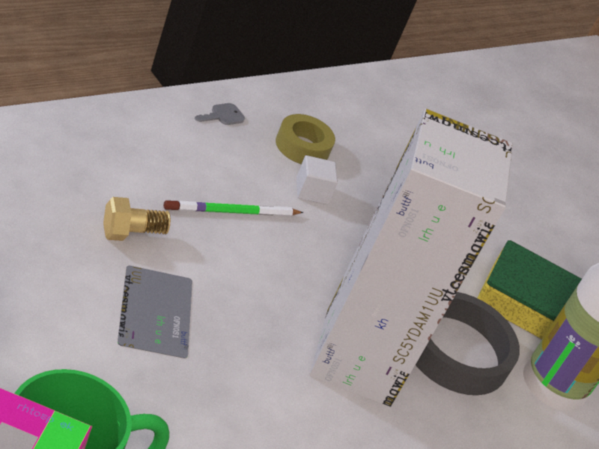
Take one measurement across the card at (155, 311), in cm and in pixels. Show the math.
Actual span ≈ 5.4 cm
Edges: (121, 307), (189, 315)
Apparent span = √((189 - 121)² + (315 - 307)²) = 68 px
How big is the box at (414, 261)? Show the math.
Actual span ≈ 22.7 cm
Edges: (352, 391), (478, 129)
Apparent span = √((478 - 352)² + (391 - 129)²) = 291 px
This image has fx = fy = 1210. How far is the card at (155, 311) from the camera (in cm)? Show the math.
Distance = focal length × actual span / apparent span = 1210 × 5.4 / 68 = 96.1 cm
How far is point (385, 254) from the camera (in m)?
0.852
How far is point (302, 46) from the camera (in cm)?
286.5
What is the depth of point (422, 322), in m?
0.882
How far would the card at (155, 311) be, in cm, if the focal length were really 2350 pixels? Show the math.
Distance = focal length × actual span / apparent span = 2350 × 5.4 / 68 = 186.6 cm
